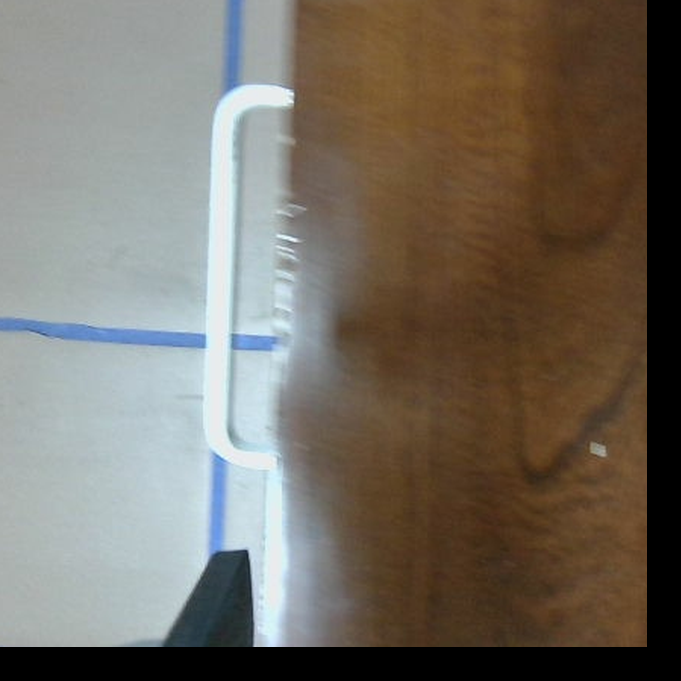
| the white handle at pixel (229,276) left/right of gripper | left |
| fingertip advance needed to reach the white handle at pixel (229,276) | 12.1 inches |
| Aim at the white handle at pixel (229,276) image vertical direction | up |
